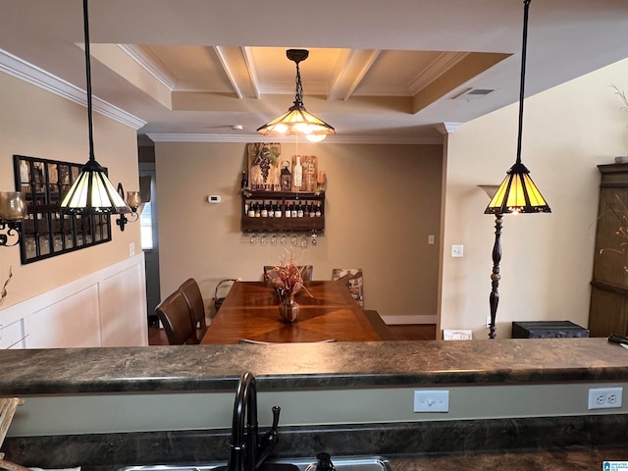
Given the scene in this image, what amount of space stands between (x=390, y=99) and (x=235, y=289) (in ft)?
7.07

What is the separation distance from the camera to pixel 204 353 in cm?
122

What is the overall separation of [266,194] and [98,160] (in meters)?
2.00

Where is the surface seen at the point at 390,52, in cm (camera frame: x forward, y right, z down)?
(243, 49, -118)

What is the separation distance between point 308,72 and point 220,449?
8.57 ft

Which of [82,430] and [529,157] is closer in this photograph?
[82,430]

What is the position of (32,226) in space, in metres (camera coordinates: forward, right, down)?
(2.16, -1.61, -0.05)

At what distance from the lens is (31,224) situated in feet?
7.07

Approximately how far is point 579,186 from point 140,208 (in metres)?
4.40

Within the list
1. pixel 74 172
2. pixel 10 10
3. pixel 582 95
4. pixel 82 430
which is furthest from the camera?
pixel 582 95

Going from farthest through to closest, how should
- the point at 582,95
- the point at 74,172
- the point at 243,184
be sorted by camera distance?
the point at 243,184 > the point at 582,95 > the point at 74,172

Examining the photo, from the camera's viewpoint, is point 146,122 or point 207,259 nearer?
point 146,122

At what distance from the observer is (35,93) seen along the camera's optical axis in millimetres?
2223

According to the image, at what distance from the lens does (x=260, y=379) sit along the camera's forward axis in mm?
1073

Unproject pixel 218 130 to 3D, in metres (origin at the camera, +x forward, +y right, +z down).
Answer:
(4.27, -1.08, -1.18)

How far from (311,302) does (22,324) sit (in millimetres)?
1806

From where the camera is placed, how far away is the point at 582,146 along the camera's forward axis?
3.53 m

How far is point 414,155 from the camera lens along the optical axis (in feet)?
15.7

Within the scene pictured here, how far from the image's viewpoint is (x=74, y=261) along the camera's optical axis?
261 centimetres

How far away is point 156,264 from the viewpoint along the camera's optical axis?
5.48m

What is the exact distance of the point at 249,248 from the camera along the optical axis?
4.74 m

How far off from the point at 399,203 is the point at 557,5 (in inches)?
135

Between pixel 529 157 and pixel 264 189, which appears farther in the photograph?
pixel 264 189
